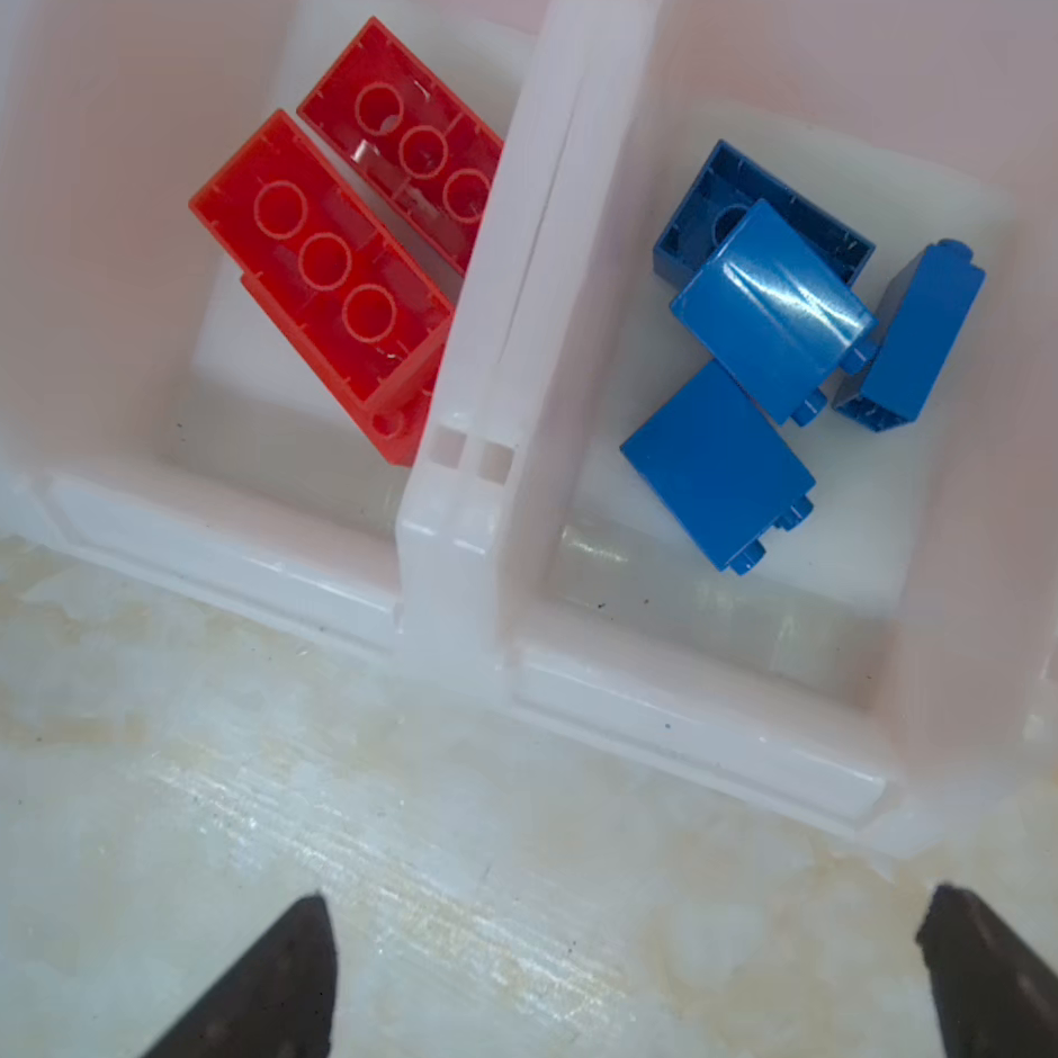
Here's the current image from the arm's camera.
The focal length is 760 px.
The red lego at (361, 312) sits 0.181 m from the camera.
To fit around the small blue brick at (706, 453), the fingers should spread 0.038 m.
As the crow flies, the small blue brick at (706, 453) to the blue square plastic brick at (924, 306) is 0.062 m.
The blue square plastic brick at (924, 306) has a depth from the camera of 0.184 m.
